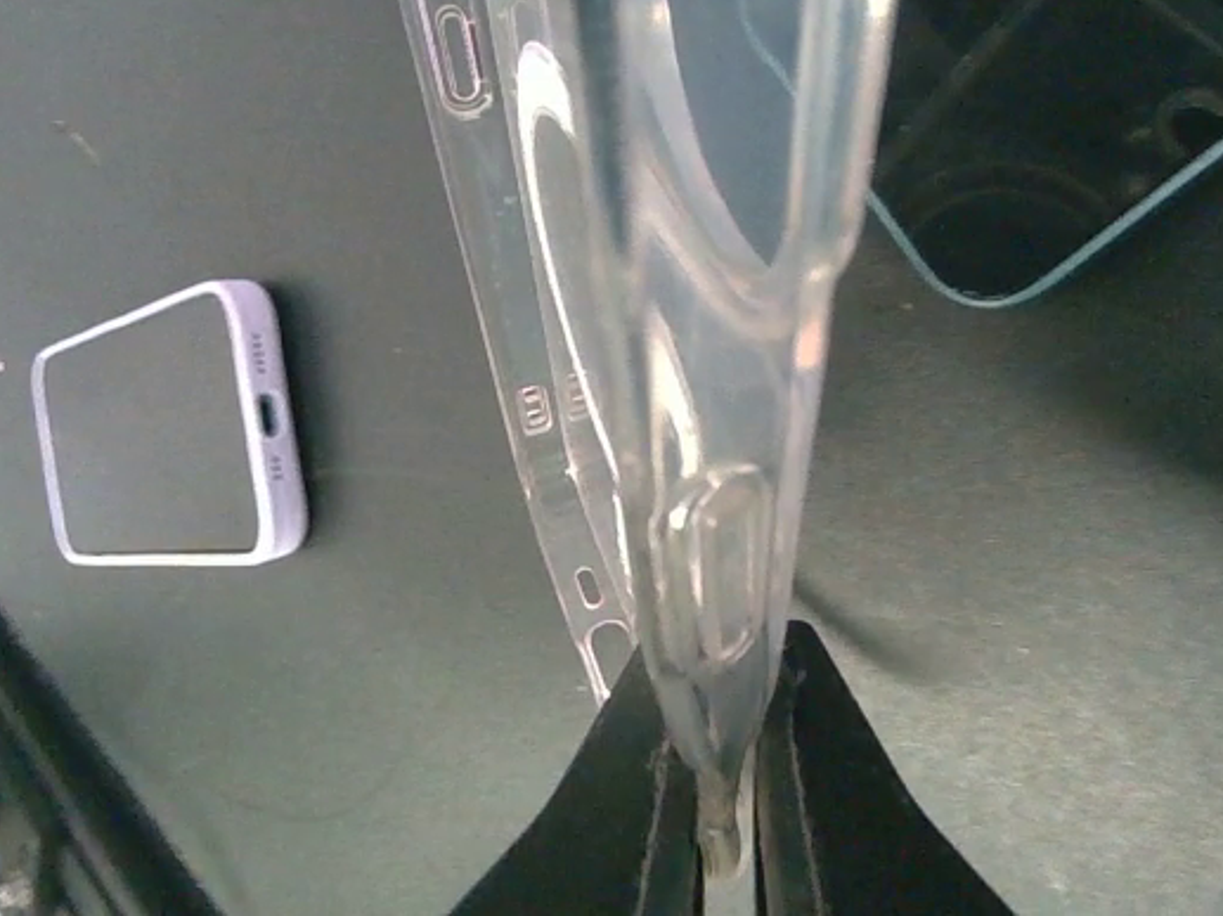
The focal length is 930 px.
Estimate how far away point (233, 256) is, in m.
0.259
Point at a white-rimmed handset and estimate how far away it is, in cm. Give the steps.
Location: (164, 413)
Edges: (145, 306), (186, 563)
Size in pixels = √((186 − 145)² + (563 − 306)²) = 260 px
True size ≈ 7.6 cm
Depth = focal length × true size ÷ size in pixels = 930 × 7.6 ÷ 260 = 27.2 cm
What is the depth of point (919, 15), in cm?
12.9
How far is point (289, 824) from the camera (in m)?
0.263
